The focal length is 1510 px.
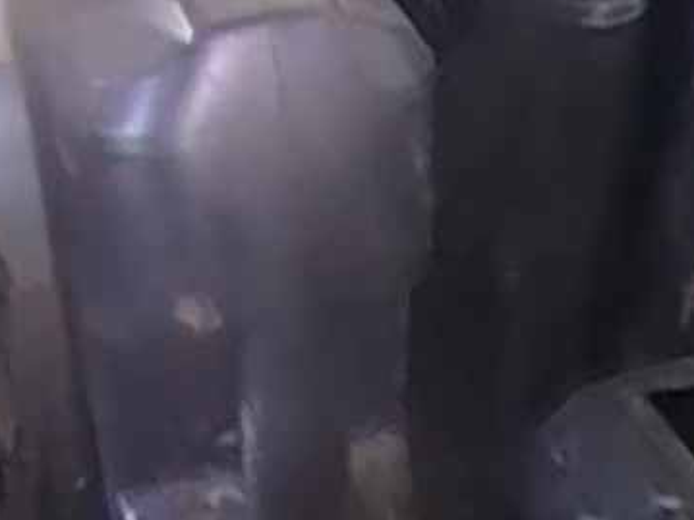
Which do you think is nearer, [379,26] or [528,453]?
[379,26]

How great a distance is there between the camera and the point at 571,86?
1.773ft

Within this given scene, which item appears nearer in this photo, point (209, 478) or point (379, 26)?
point (379, 26)

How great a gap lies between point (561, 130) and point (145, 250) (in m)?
0.17

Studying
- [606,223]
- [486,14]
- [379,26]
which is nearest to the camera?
[379,26]

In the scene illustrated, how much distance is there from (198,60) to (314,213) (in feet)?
0.20

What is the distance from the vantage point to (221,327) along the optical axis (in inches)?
18.90

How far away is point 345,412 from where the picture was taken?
561 millimetres

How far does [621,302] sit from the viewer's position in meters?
0.63

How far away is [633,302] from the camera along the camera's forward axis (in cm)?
63.0

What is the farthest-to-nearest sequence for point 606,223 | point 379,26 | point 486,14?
point 606,223 > point 486,14 > point 379,26

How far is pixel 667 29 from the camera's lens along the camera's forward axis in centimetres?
53.6

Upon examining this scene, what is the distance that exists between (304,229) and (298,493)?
0.502 ft

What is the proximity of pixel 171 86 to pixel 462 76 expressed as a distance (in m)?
0.12

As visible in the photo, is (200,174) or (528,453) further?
(528,453)

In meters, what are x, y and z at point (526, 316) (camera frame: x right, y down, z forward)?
(0.074, 0.023, 0.617)

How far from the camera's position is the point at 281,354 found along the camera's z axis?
0.51 metres

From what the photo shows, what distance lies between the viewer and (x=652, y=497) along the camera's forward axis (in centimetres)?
57.4

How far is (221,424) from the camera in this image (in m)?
0.57

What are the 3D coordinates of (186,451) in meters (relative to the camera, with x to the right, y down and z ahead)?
(-0.061, 0.074, 0.588)

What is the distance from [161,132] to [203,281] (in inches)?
1.92

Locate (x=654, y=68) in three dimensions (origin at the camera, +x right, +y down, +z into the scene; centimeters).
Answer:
(11.3, -7.0, 54.6)

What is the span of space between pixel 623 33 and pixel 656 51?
0.058 feet
